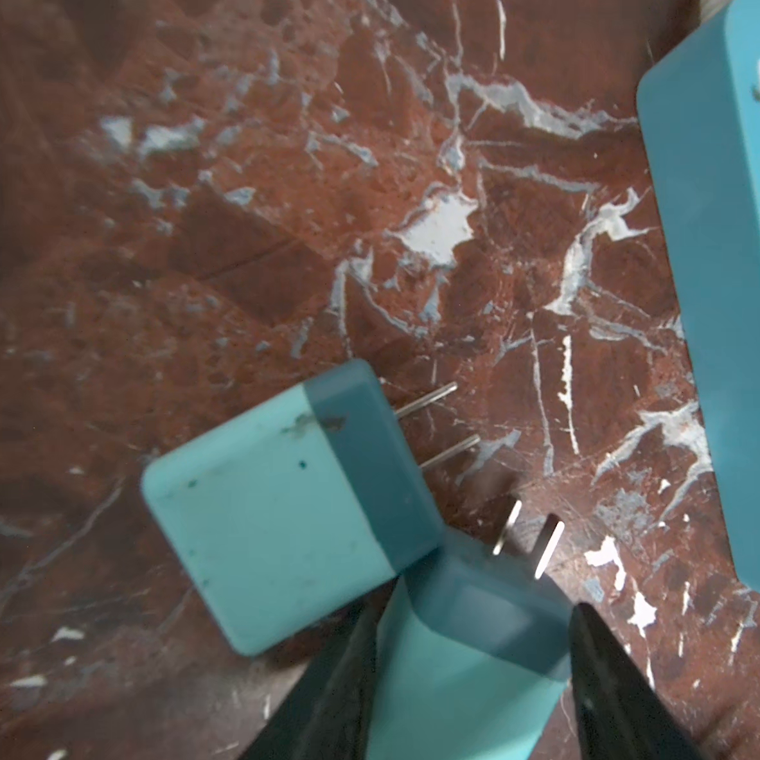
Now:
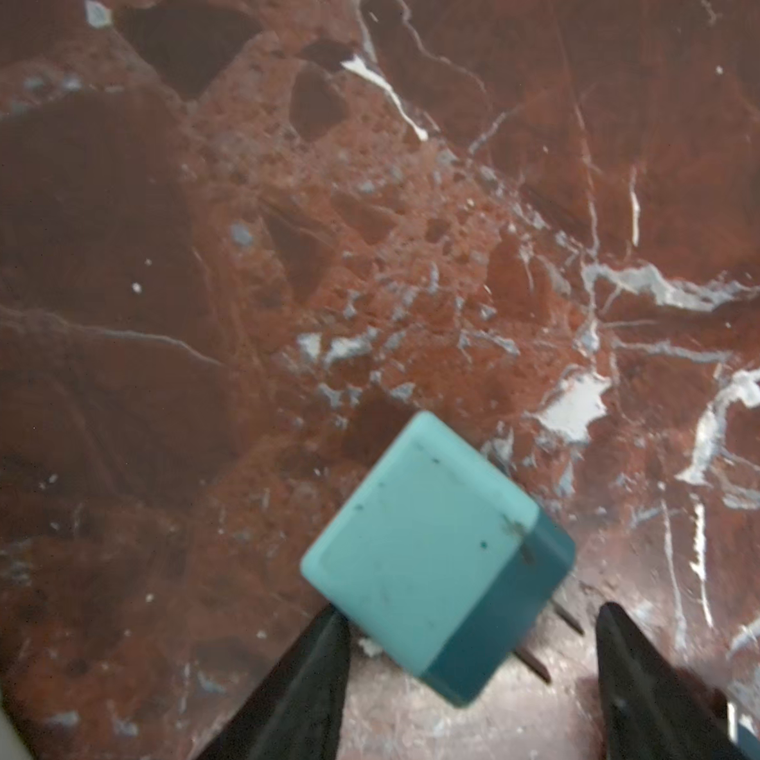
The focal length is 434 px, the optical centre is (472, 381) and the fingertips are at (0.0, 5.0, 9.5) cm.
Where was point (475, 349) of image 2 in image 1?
[327, 155]
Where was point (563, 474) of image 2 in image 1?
[429, 299]
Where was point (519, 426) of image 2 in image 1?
[380, 246]
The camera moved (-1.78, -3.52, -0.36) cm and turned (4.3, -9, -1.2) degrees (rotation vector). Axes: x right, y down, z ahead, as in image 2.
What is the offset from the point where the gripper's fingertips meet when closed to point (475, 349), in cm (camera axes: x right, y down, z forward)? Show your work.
Match in image 1: (327, 155)
Lens distortion: small
Without the rotation = (327, 155) rotated by (-4.3, 9, 1.2) degrees = (407, 200)
Parallax in y = 200 - 349 = -149 px
Pixels from centre = 200 - 381 = -181 px
Depth = (focal length * move down - pixels from centre * move ahead) / parallax = (434 * (-3.52) - (-181) * (-0.36)) / (-149) = (-1527.68 - 65.16) / (-149) = -1592.84 / (-149) = 10.7 cm
Right of the camera = (x - centre x) * depth / focal length = (475 - 472) * 10.7 / 434 = 0.1 cm
Down from the camera = (y - centre y) * depth / focal length = (349 - 381) * 10.7 / 434 = -0.8 cm
Offset = (right, down, depth) - fingertips = (0.1, -0.8, 10.7) - (0.0, 5.0, 9.5) = (0.1, -5.8, 1.2) cm
Between the fingers? no
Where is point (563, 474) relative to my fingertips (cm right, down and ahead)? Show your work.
Match in image 1: (429, 299)
Lens distortion: small
Without the rotation = (429, 299) rotated by (-4.3, 9, 1.2) degrees = (499, 332)
Parallax in y = 332 - 474 = -142 px
Pixels from centre = 332 - 381 = -49 px
Depth = (focal length * move down - pixels from centre * move ahead) / parallax = (434 * (-3.52) - (-49) * (-0.36)) / (-142) = (-1527.68 - 17.64) / (-142) = -1545.32 / (-142) = 10.9 cm
Right of the camera = (x - centre x) * depth / focal length = (563 - 472) * 10.9 / 434 = 2.3 cm
Down from the camera = (y - centre y) * depth / focal length = (474 - 381) * 10.9 / 434 = 2.3 cm
Offset = (right, down, depth) - fingertips = (2.3, 2.3, 10.9) - (0.0, 5.0, 9.5) = (2.3, -2.7, 1.4) cm
Between the fingers? no
